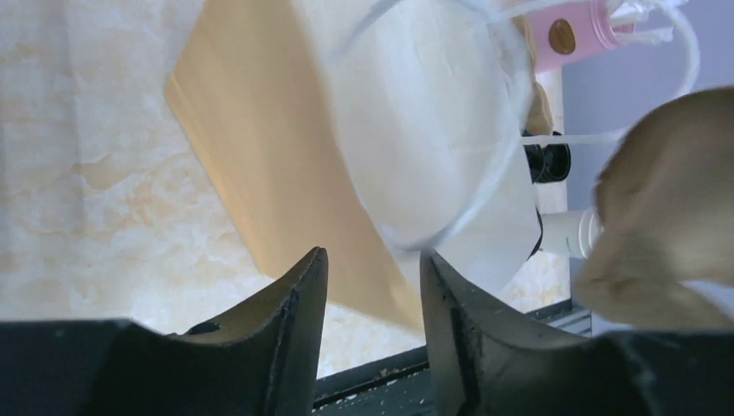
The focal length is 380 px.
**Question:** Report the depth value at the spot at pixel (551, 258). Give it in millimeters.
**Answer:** Approximately 732 millimeters.

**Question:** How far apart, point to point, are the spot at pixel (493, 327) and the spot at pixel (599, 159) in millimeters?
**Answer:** Approximately 853 millimeters.

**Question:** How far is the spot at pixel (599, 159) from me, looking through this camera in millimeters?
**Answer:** Approximately 782 millimeters.

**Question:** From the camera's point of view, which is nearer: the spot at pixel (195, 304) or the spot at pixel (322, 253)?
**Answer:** The spot at pixel (322, 253).

